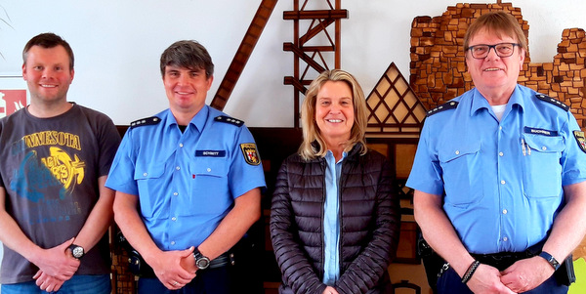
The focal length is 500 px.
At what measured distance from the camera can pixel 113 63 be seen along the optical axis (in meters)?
2.68

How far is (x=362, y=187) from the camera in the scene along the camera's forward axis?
1734 millimetres

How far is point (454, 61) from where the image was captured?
7.20ft

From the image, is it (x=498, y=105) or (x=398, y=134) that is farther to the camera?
(x=398, y=134)

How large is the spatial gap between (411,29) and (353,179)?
2.88ft

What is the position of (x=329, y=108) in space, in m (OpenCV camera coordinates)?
(0.13, -0.14, 1.79)

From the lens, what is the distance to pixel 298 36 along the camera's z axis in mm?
2303

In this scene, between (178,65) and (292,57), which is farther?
(292,57)

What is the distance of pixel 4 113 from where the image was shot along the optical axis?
2730 millimetres

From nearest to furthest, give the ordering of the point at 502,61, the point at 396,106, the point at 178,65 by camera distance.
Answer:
the point at 502,61
the point at 178,65
the point at 396,106

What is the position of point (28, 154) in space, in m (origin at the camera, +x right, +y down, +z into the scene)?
(-1.01, 0.03, 1.91)

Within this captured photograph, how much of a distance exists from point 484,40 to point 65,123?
5.10 feet

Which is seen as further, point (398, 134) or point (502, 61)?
point (398, 134)

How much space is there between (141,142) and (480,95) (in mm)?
1215

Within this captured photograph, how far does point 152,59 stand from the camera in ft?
8.65

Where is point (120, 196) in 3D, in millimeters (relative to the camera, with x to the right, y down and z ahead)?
(-644, 186, 1863)

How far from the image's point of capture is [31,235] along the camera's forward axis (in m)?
1.88

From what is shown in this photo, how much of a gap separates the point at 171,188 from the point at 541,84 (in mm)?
1584

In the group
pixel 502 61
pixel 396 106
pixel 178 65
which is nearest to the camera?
pixel 502 61

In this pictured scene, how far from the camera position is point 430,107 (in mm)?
2229

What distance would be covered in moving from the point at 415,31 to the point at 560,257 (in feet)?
3.85

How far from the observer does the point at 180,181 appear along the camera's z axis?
1811 mm

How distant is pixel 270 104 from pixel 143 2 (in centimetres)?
88
